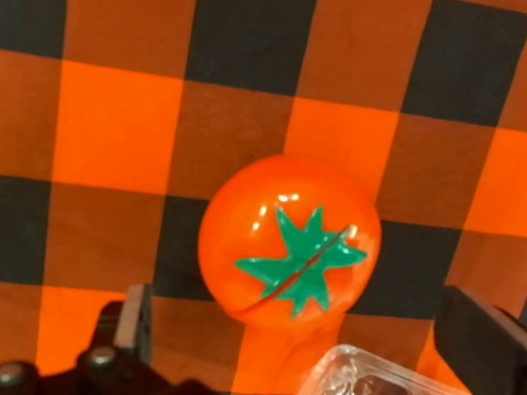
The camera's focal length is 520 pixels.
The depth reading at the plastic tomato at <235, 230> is 15.6 centimeters.
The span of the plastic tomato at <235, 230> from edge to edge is 5.6 centimeters.
